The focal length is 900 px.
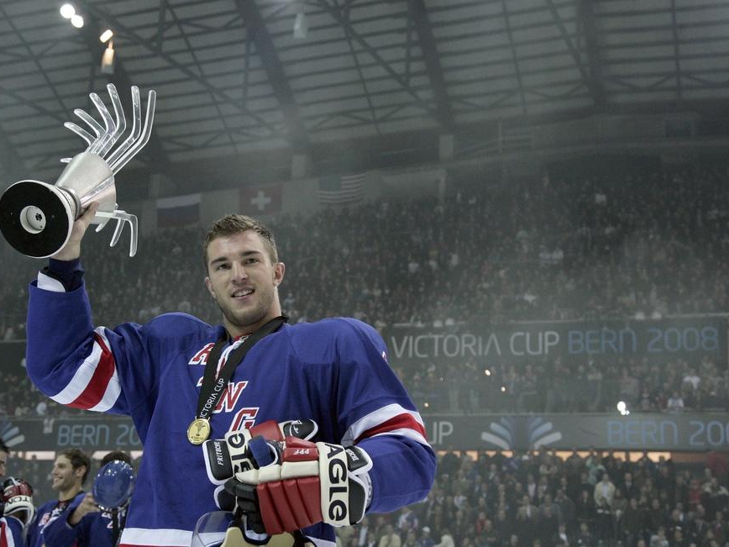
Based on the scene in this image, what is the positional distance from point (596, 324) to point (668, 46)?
311 inches

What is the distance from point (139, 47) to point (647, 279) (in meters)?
13.7

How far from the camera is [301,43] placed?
2262 cm

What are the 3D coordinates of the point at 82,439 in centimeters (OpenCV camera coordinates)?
(-625, 367, 1994)

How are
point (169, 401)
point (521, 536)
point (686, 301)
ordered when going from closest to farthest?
point (169, 401) < point (521, 536) < point (686, 301)

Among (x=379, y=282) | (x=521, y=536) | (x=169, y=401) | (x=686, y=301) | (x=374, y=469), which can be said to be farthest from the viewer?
(x=379, y=282)

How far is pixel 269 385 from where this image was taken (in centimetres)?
211

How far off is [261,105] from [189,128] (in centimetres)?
270

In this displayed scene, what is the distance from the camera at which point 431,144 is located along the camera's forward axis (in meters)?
26.2

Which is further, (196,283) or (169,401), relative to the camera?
(196,283)

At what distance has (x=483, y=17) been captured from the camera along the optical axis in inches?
848

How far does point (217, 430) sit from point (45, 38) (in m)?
22.7

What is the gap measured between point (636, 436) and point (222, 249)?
15.6m

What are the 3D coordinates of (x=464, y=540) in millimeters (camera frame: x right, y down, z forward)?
(1633, 4348, 14716)

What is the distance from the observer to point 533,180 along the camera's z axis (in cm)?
2418

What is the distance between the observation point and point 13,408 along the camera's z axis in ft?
71.3

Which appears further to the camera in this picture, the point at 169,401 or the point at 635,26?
the point at 635,26

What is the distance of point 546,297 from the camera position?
20.3 meters

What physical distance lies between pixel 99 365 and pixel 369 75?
21978 mm

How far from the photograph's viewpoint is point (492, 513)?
14980 mm

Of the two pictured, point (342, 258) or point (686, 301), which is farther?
point (342, 258)

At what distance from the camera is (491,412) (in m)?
17.8

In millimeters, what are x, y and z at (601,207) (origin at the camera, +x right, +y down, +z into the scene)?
(5893, -1627, 22495)
